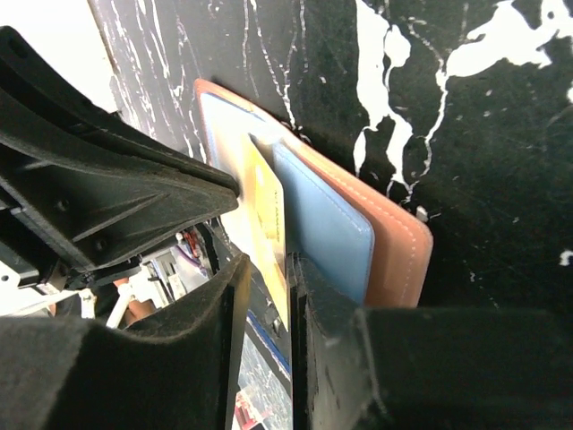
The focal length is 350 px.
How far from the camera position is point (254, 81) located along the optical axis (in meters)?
0.147

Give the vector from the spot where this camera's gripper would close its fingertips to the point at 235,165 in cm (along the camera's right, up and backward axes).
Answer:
(-1.8, 4.4, -3.0)

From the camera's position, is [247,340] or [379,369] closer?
[379,369]

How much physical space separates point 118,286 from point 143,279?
118 mm

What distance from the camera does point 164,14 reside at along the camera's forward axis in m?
0.208

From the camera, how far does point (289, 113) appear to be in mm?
133

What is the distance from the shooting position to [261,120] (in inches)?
5.74

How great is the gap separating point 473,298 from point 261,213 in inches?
3.70

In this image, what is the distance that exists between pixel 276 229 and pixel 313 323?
76mm

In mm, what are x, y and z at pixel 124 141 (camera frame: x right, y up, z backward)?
(-76, 36, -163)

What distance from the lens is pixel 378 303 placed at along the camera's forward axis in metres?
0.112

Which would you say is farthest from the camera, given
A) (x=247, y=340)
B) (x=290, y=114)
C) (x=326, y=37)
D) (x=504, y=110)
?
(x=247, y=340)

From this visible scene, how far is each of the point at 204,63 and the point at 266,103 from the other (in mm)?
63

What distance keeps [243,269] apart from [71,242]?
0.286 feet

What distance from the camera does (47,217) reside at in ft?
0.488

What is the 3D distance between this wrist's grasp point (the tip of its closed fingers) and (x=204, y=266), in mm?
306

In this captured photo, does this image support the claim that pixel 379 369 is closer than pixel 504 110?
Yes

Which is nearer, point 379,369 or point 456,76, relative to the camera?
point 379,369

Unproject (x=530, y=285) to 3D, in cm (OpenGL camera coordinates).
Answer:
(5.4, -1.5, -7.7)

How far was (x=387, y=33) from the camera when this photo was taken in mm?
83

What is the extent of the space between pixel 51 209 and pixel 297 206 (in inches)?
4.25

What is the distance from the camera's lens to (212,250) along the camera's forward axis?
0.374 metres

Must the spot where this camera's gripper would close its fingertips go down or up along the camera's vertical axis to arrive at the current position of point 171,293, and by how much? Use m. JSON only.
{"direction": "down", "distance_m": 0.193}

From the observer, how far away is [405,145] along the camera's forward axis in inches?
3.61

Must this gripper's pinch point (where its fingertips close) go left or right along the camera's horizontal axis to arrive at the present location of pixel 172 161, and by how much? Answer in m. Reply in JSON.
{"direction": "left", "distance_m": 0.048}

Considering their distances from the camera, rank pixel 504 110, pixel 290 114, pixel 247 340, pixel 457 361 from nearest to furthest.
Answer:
pixel 457 361, pixel 504 110, pixel 290 114, pixel 247 340

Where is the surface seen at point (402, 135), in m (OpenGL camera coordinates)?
(0.030, 0.021, -0.091)
